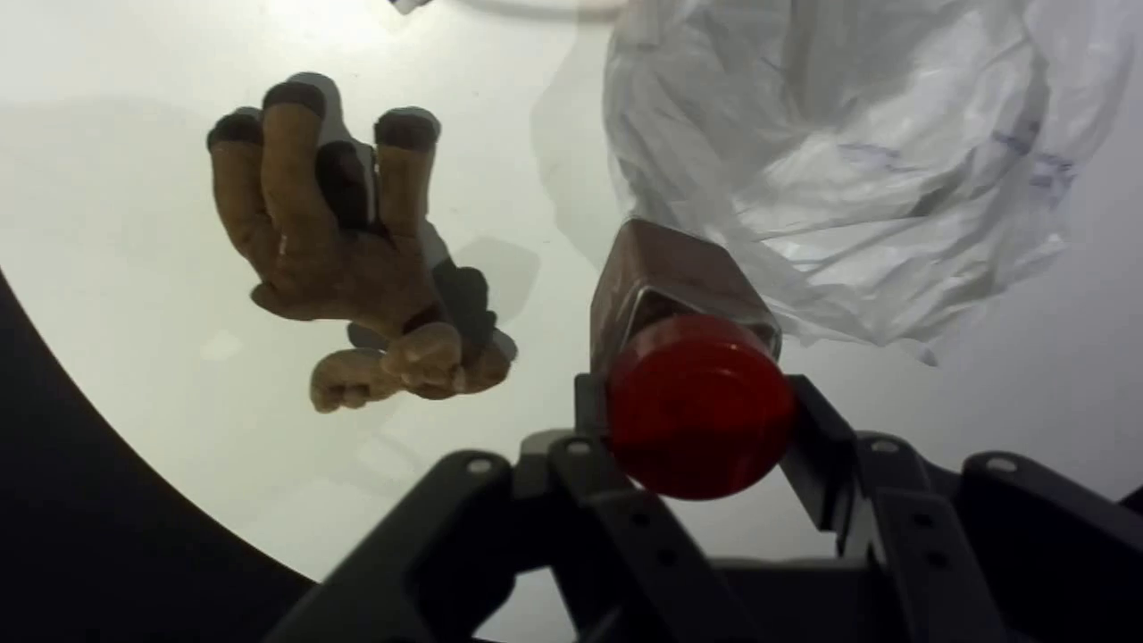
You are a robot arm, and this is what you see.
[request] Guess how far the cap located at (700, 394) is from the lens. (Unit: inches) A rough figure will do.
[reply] 6
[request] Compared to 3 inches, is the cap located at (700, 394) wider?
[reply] no
